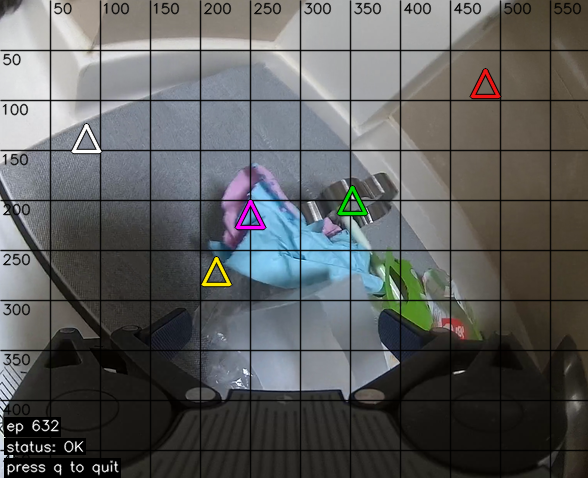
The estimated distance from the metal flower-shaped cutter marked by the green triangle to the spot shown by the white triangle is 18.8cm.
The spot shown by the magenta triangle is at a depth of 14.8cm.
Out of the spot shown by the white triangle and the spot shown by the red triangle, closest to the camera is the spot shown by the white triangle.
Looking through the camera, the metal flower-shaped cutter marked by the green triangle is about 18.6cm away.
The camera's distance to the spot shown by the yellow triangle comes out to 17.8cm.
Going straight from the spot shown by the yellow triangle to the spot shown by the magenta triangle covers 5.2cm.
